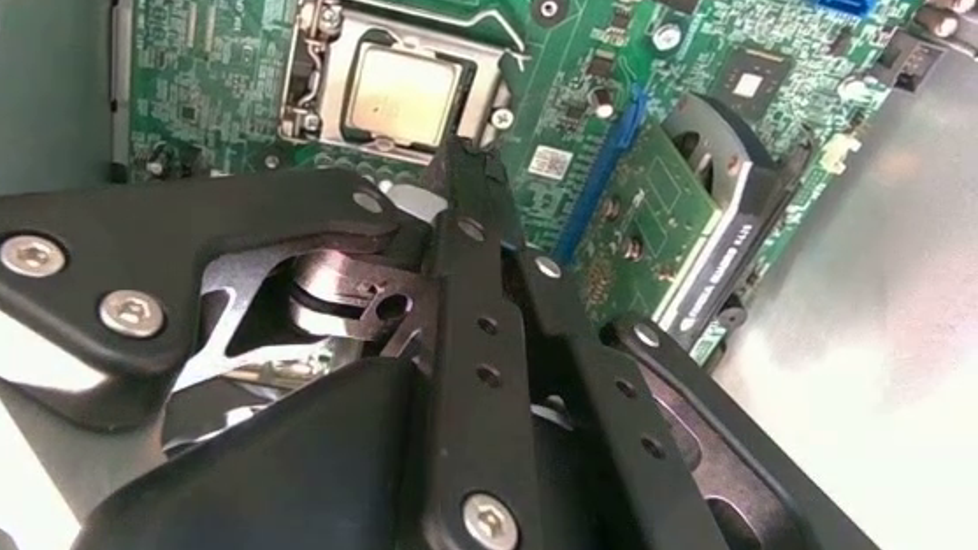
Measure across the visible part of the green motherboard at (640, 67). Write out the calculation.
True size ≈ 25.3 cm
Edge pixels: (134, 67), (926, 67)
Size in the image = 926 − 134 = 792 px
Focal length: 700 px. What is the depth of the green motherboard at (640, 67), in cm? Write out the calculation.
Distance = focal length × true size ÷ size in the image = 700 × 25.3 ÷ 792 = 22.4 cm
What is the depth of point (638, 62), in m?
0.225
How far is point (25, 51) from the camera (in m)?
0.171
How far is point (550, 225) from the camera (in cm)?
26.2
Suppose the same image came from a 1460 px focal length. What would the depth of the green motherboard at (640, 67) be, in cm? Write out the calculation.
Distance = focal length × true size ÷ size in the image = 1460 × 25.3 ÷ 792 = 46.6 cm
